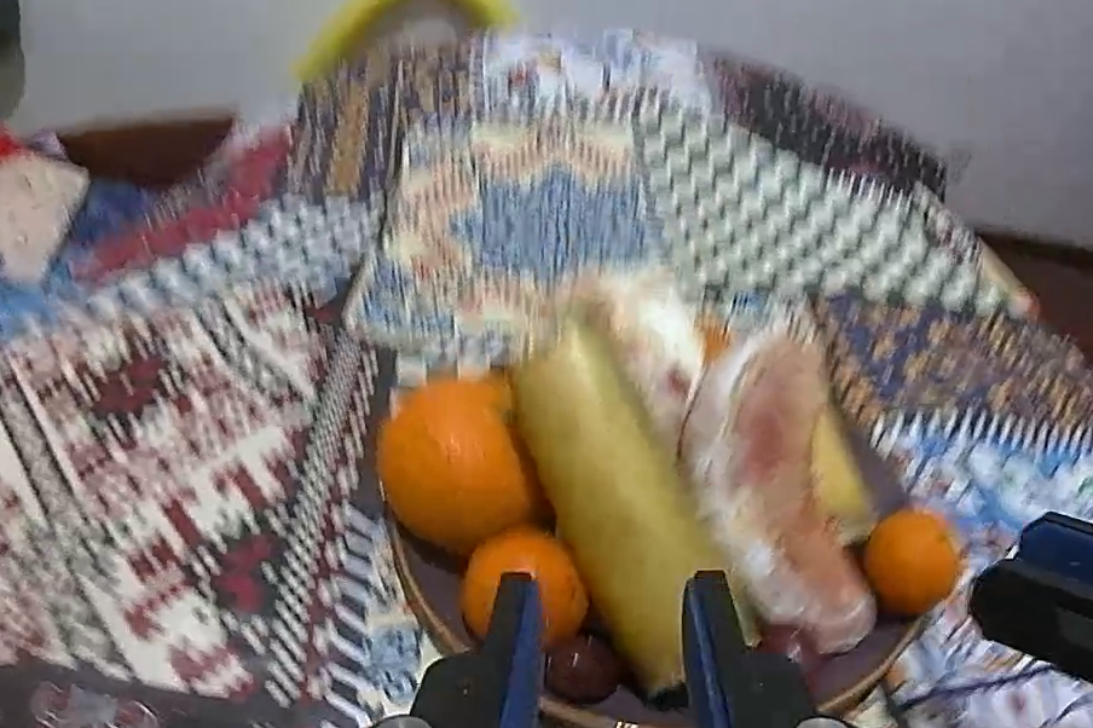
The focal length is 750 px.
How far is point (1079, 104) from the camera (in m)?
1.541
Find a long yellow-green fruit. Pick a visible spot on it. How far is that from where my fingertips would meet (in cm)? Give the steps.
Where the fingertips would meet: at (617, 601), depth ≈ 13.1 cm
Long yellow-green fruit: at (617, 498), depth ≈ 19.8 cm
Forward = object depth - fingertip depth = 19.8 - 13.1 = 6.7 cm
Right of the fingertips ≈ 0.0 cm
Down from the fingertips ≈ -1.0 cm
Distance = sqrt(forward^2 + right^2 + down^2) = sqrt(6.7^2 + 0.0^2 + (-1.0)^2) = 6.8 cm
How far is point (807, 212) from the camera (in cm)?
47.7
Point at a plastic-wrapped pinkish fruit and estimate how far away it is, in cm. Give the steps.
Location: (780, 474)
Edges: (733, 338), (803, 646)
Size in pixels = sqrt((803 - 733)^2 + (646 - 338)^2) = 316 px
Physical size ≈ 9.6 cm
Distance from the camera = focal length * physical size / size in pixels = 750 * 9.6 / 316 = 22.8 cm
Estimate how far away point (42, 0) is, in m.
0.967
